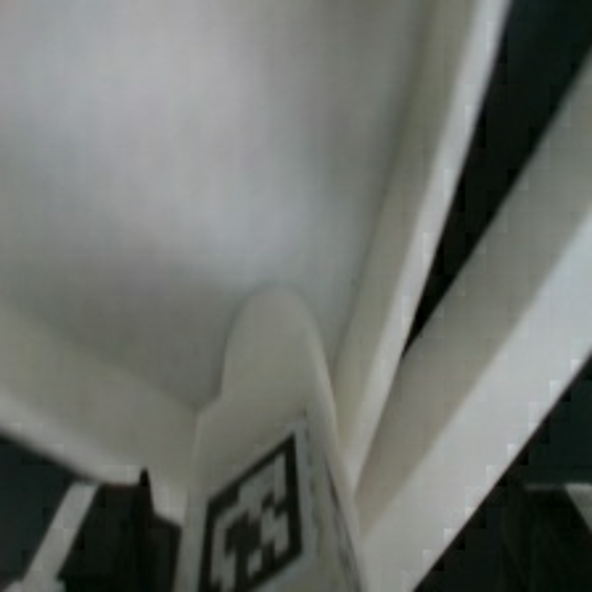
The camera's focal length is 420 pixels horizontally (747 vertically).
Can you tell how far the surface at (455,466) is from the camera? Answer in a sentence. -> From where the picture was taken, the surface at (455,466) is about 12.3 cm away.
Report the depth value at the surface at (540,64). Answer in a sentence. -> Seen from the camera, the surface at (540,64) lies at a depth of 13.0 cm.
How far from the camera would you say the surface at (188,403) is? Answer in a sentence. -> From the lens, the surface at (188,403) is about 13.9 cm away.
